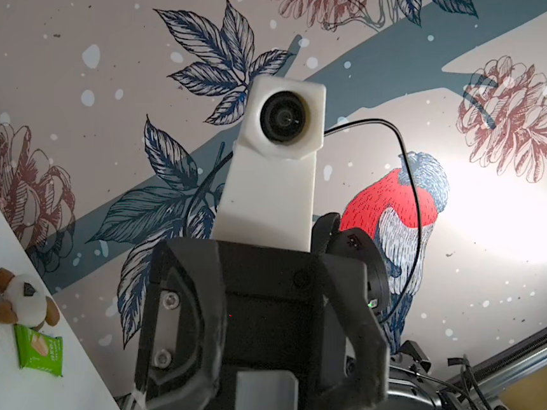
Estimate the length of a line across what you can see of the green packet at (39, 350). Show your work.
Real size: about 6.4 cm
Edge pixels: (16, 345), (62, 356)
Size in the image = sqrt((62 - 16)^2 + (356 - 345)^2) = 47 px
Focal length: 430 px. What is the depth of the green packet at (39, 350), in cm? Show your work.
Depth = focal length * real size / size in the image = 430 * 6.4 / 47 = 58.6 cm
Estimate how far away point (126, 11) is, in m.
0.674
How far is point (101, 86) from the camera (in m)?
0.689
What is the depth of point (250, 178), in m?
0.200
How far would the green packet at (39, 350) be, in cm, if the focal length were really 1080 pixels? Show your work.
Depth = focal length * real size / size in the image = 1080 * 6.4 / 47 = 147.1 cm
